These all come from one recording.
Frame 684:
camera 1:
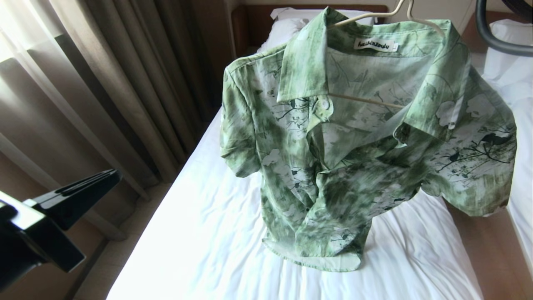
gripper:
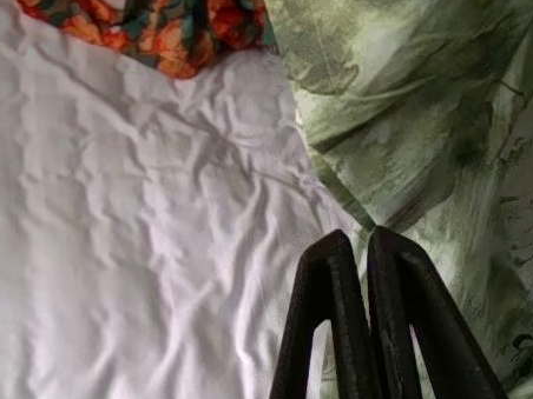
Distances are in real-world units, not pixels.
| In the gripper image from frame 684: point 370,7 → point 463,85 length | 0.05 meters. |
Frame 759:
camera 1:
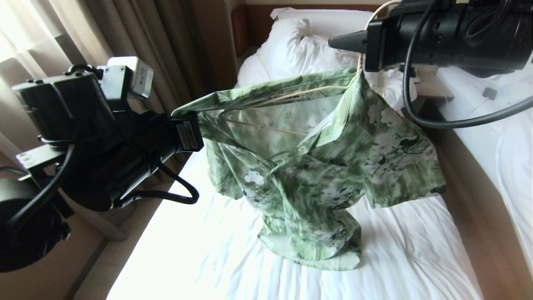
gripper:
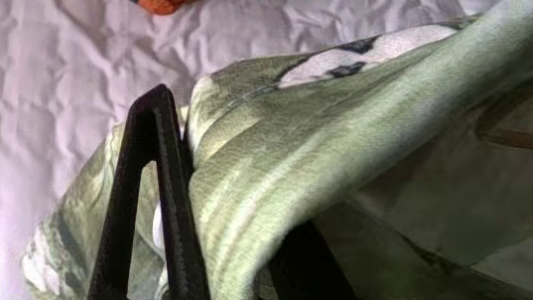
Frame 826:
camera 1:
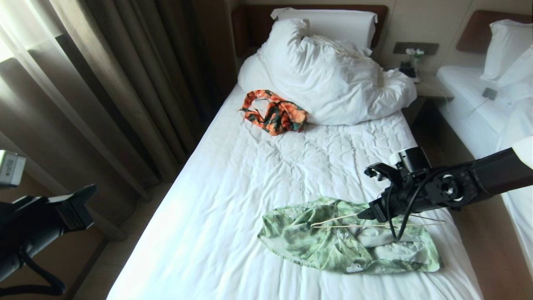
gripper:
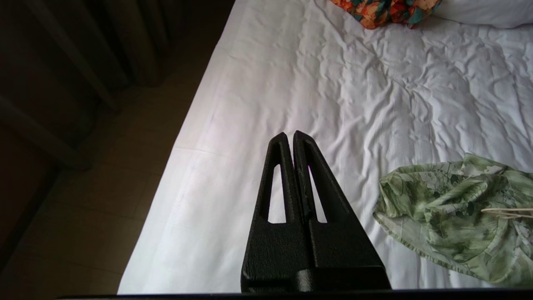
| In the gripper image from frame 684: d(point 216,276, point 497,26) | 0.56 meters. |
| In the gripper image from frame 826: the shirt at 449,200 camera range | 0.54 meters. |
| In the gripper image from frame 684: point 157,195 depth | 0.87 meters. |
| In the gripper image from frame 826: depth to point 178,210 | 0.53 meters. |
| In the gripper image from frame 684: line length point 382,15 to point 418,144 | 0.06 meters. |
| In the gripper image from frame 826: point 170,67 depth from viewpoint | 1.49 meters. |
